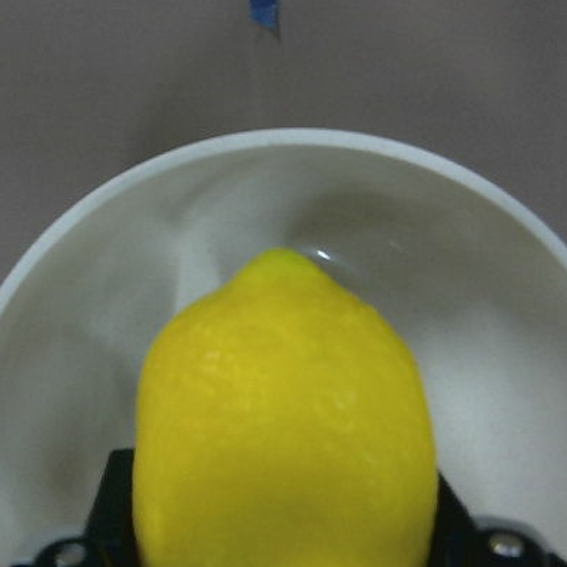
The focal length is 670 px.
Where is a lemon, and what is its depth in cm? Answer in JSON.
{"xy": [285, 456], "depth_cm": 11.0}
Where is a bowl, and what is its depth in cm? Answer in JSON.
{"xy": [510, 331], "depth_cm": 18.4}
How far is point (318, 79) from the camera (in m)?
0.201
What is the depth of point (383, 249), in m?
0.200
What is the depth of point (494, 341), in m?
0.191
